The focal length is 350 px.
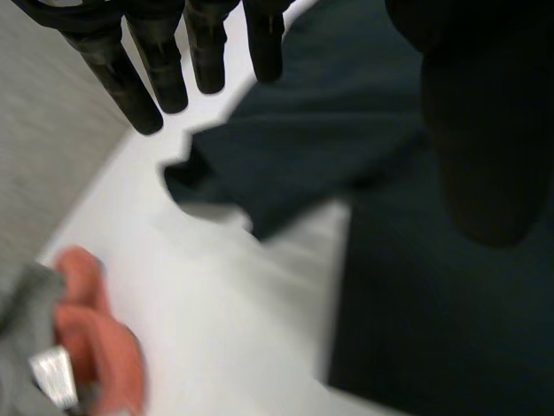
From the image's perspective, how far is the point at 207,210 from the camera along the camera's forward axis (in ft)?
1.325

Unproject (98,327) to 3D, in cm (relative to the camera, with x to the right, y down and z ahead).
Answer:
(-18.2, 12.2, 35.1)

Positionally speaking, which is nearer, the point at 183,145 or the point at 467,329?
the point at 467,329

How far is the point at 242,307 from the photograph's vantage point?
30.3cm

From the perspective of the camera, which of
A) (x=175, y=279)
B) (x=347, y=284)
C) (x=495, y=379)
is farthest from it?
(x=175, y=279)

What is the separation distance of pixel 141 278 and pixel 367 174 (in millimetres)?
291

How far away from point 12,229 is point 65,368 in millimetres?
440

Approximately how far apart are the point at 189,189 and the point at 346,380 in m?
0.284

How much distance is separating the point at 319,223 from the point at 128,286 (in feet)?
0.858

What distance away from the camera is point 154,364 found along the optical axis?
32.8cm

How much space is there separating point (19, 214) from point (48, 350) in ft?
1.342

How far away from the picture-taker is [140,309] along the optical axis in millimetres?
385

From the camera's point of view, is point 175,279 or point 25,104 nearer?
point 175,279

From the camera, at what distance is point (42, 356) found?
32.5 centimetres

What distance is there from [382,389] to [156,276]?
28.2cm

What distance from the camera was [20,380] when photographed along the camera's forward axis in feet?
1.033

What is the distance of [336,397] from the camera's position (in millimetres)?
221

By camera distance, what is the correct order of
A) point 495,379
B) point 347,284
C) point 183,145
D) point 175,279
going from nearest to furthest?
point 495,379, point 347,284, point 175,279, point 183,145

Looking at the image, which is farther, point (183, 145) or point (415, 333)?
point (183, 145)

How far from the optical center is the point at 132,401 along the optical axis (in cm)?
31.3

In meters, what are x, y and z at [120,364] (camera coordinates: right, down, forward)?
(-0.151, 0.151, 0.329)

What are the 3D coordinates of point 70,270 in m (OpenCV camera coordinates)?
(-0.251, 0.077, 0.419)

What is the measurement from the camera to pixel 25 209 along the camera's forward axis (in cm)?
63.2
